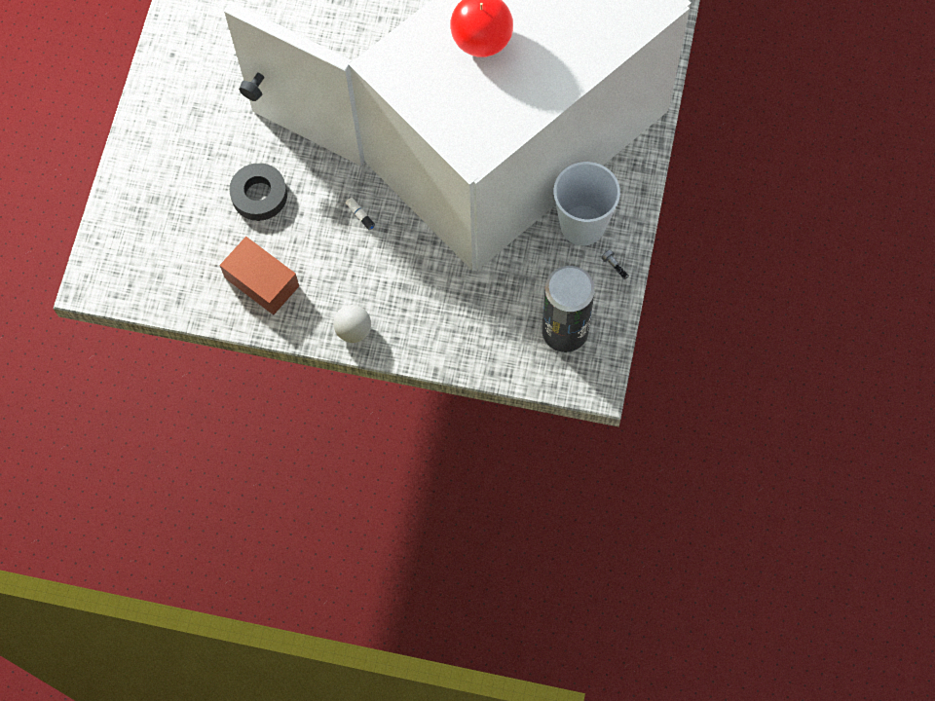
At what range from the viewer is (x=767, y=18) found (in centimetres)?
277.9

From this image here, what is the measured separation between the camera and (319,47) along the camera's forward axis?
1.745m

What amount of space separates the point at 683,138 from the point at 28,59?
1.109 metres

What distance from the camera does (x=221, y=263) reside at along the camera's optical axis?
1866 millimetres

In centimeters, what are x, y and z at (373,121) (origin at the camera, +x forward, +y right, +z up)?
(180.8, -10.4, 25.3)

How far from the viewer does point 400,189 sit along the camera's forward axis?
1907mm

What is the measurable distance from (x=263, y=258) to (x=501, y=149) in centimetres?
33.2

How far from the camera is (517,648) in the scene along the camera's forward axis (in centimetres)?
241.7

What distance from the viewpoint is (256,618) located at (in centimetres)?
243.9

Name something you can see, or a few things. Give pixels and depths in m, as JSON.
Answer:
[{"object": "bolt", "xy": [614, 263], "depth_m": 1.888}]

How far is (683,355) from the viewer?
257.2 centimetres

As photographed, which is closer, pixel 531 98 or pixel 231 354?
pixel 531 98

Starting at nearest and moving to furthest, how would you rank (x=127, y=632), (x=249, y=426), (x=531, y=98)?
(x=127, y=632) → (x=531, y=98) → (x=249, y=426)

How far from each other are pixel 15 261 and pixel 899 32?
4.971 feet

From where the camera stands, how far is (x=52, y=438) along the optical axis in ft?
8.337

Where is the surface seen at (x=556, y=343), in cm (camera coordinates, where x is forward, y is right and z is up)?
(183.7, 10.0, 0.8)

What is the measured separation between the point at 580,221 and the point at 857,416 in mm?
891

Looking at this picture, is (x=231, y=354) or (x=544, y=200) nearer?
(x=544, y=200)
